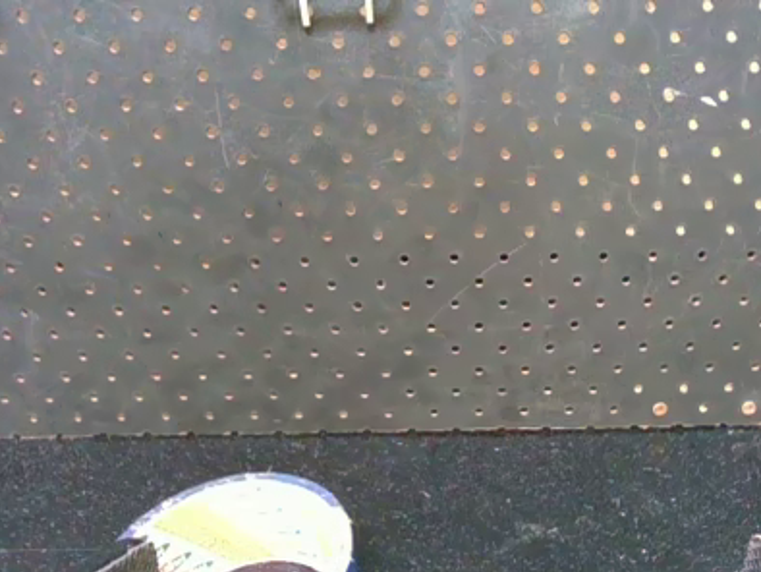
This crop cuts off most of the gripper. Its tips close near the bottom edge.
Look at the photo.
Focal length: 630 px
1. Are the gripper fingertips closer than 100 millimeters to the pegboard at (483, 213)? (Y/N)
N
2. What forward distance along the gripper's pointing direction separates the fingertips from the tape roll at (252, 534)? (Unit: mm) Number only.
127
3. am i left of the tape roll at (252, 534)
(Y/N)
N
